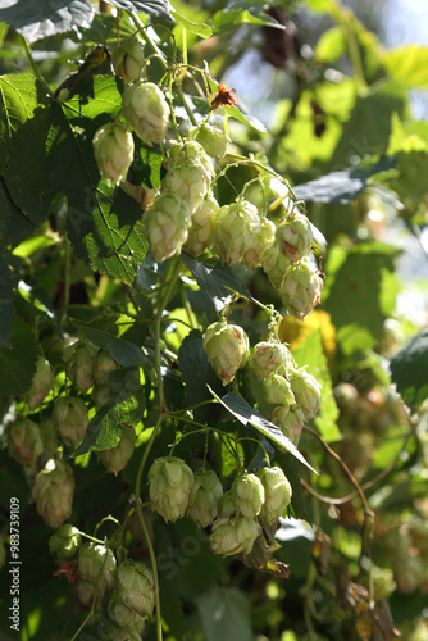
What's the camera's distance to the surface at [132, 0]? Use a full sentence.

The estimated depth of the surface at [132, 0] from the camera is 0.515 meters.

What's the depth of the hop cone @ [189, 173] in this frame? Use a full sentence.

In this image, the depth of the hop cone @ [189, 173] is roughly 0.499 meters.

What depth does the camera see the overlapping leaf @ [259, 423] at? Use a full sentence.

The estimated depth of the overlapping leaf @ [259, 423] from the camera is 0.521 meters.

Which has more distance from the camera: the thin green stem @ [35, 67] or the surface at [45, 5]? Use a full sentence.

Ranking the surface at [45, 5] and the thin green stem @ [35, 67] by depth, the farther comes out as the thin green stem @ [35, 67].

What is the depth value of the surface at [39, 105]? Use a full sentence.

The estimated depth of the surface at [39, 105] from the camera is 0.565 meters.

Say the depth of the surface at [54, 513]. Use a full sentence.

The camera sees the surface at [54, 513] at a depth of 0.587 meters.

